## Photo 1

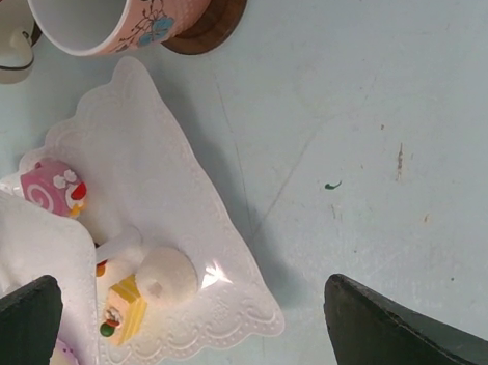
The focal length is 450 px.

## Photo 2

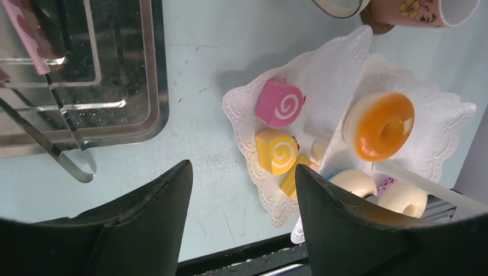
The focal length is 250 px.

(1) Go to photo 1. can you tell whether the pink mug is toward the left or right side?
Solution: left
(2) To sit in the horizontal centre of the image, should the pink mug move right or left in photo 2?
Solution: left
